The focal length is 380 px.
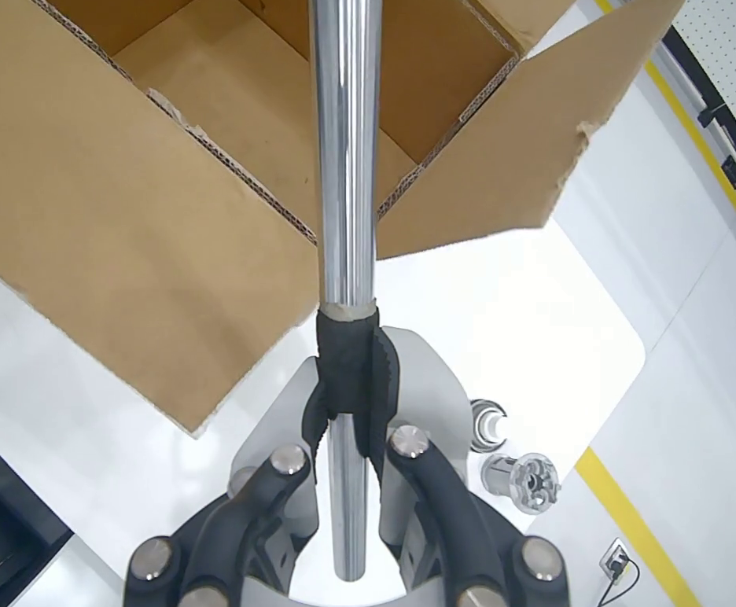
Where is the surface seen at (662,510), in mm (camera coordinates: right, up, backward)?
(1041, -733, -1248)

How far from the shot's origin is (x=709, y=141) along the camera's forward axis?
1827 mm

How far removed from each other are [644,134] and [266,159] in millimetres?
1978

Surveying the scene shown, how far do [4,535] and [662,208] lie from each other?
7.477 feet

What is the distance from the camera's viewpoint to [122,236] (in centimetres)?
17.3

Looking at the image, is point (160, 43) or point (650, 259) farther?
point (650, 259)

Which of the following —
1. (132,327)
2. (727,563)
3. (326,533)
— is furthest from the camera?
(727,563)

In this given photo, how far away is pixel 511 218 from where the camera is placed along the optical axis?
13.4 centimetres

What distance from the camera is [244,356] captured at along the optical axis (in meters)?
0.175

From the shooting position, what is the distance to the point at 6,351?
0.285m

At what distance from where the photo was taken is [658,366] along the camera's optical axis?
4.606 feet

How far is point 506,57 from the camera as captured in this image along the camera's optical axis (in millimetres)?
282

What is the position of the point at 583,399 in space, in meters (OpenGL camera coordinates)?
(0.257, -0.119, -0.448)

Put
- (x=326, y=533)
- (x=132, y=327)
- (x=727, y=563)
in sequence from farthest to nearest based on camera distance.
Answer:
(x=727, y=563), (x=326, y=533), (x=132, y=327)

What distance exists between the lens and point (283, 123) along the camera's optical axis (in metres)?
0.401

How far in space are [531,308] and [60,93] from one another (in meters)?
0.449

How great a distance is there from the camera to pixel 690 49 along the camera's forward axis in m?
1.684

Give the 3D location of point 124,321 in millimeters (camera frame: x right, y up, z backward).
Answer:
(-109, -10, -163)

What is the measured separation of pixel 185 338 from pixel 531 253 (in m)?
0.417

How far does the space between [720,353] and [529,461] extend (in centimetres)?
182.4

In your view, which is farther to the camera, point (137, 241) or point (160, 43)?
point (160, 43)

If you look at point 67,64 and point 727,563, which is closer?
point 67,64

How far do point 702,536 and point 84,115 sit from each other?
6.655 ft
